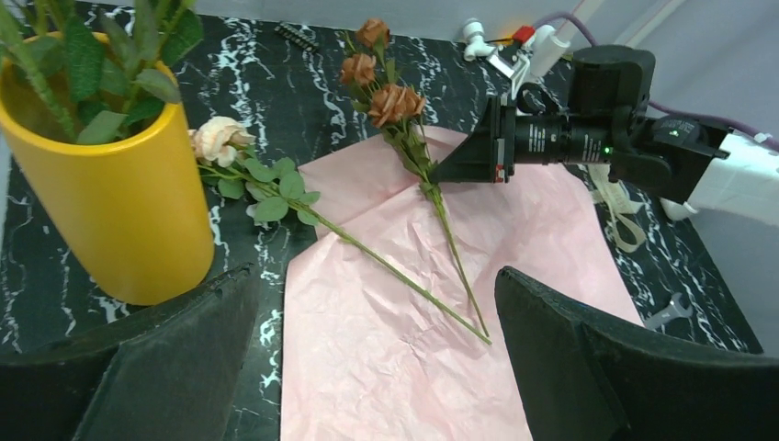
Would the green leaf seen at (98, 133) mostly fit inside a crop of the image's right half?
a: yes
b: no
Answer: b
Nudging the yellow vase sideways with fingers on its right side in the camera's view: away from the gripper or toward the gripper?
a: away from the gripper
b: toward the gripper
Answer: a
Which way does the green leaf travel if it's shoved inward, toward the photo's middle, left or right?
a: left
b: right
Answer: b
